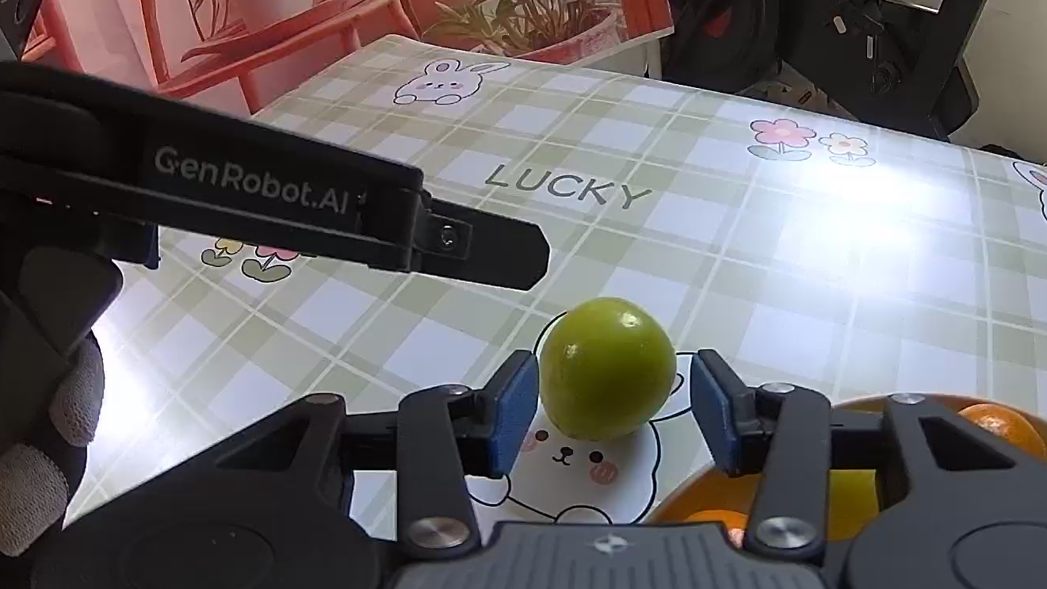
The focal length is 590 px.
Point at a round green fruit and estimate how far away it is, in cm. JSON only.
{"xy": [607, 361], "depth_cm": 17.8}
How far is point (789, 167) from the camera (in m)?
0.321
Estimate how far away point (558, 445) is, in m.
0.197
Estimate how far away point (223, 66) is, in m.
0.690
